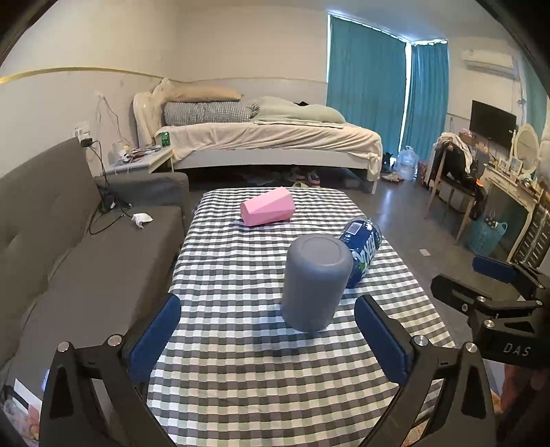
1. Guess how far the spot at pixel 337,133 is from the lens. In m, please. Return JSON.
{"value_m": 1.552}
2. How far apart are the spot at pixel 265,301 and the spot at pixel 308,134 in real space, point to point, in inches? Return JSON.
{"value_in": 63.0}
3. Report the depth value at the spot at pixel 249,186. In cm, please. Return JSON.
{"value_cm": 187.1}
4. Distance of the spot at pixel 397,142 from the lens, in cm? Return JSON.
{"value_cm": 304.7}
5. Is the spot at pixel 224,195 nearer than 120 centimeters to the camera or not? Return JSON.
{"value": true}
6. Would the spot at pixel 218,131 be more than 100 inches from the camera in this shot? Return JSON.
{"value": false}
